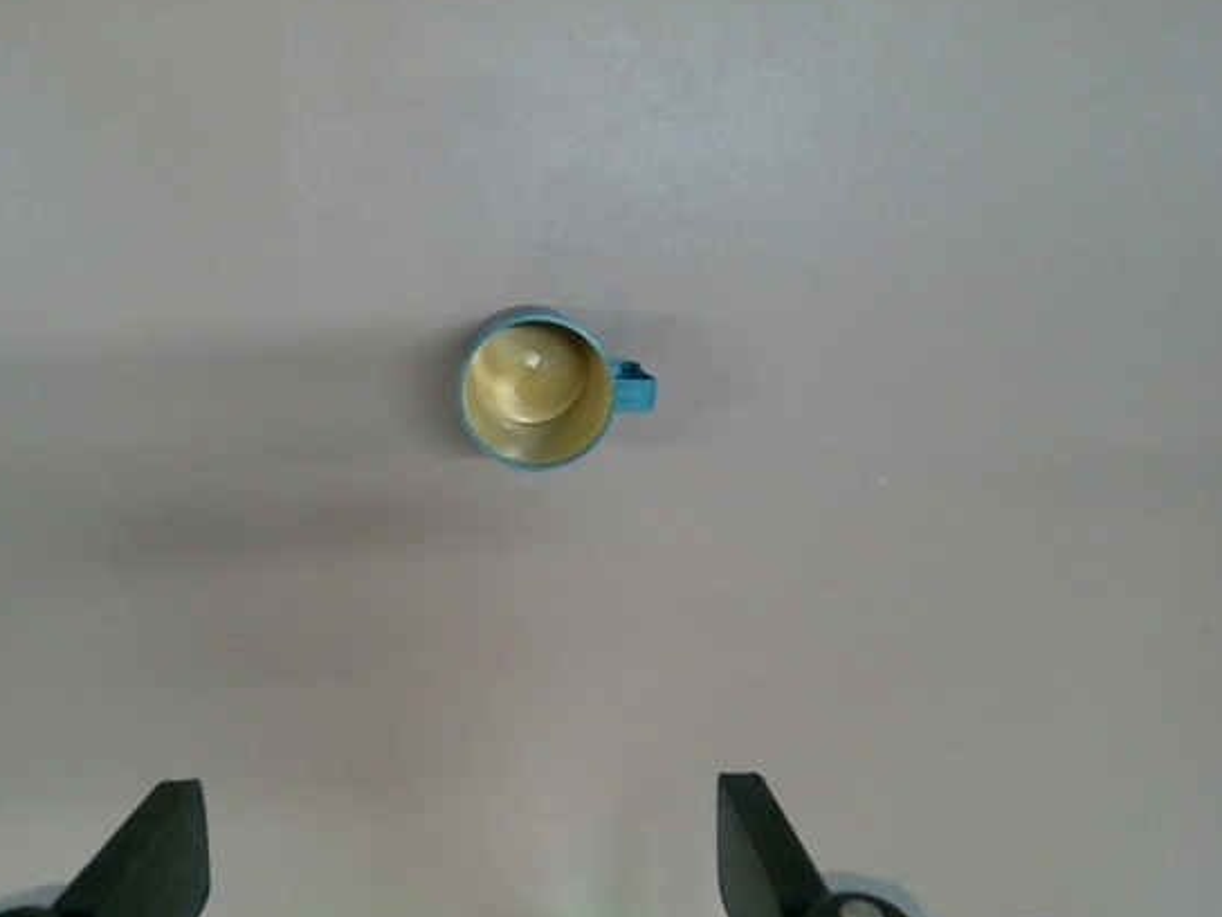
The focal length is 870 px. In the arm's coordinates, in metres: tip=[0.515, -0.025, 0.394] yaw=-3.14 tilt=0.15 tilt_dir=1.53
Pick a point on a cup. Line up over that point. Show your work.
Cup: pixel (542, 387)
Spot straight below the gripper: (499, 408)
Offset right in the picture ≈ 0.027 m
Offset up in the picture ≈ 0.013 m
Picture right, in the arm's axes = (cos(yaw), sin(yaw)) = (cos(-3.14), sin(-3.14)) = (-1.000, -0.002)
Picture up, in the arm's axes = (-sin(yaw), cos(yaw)) = (0.002, -1.000)
Move = offset right · picture right + offset up · picture up = 0.027 · (-1.000, -0.002) + 0.013 · (0.002, -1.000) = (-0.027, -0.013) m
New position = tip + move = (0.515, -0.025) + (-0.027, -0.013) = (0.488, -0.038) m
Distance to move = √((-0.027)² + (-0.013)²) = 0.030 m
Already lined up (within 0.02 m)? 0.030 ≥ 0.02, so no
